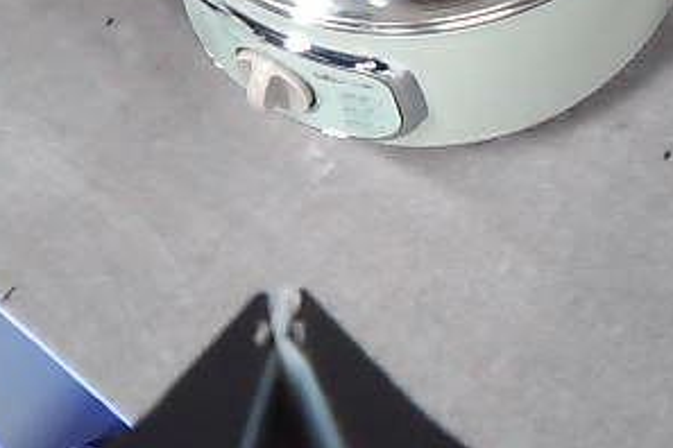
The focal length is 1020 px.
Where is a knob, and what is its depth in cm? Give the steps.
Pixel: (273, 89)
Edge pixels: (238, 67), (306, 108)
Span in pixels = √((306 - 238)² + (108 - 67)²) = 79 px
Real span ≈ 3.4 cm
Depth = focal length · real span / span in pixels = 1020 · 3.4 / 79 = 43.9 cm
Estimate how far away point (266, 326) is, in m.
0.117
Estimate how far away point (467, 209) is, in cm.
49.2
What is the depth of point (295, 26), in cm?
40.2
